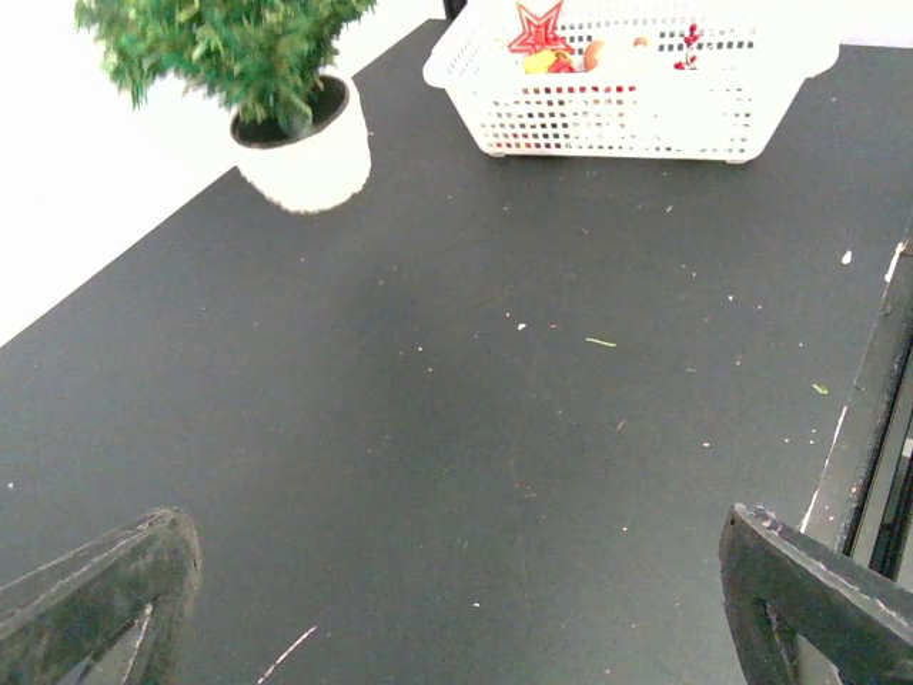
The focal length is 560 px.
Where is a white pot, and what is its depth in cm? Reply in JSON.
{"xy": [308, 174], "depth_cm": 41.1}
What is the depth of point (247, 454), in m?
0.42
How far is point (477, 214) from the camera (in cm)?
54.6
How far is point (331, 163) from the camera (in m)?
0.41
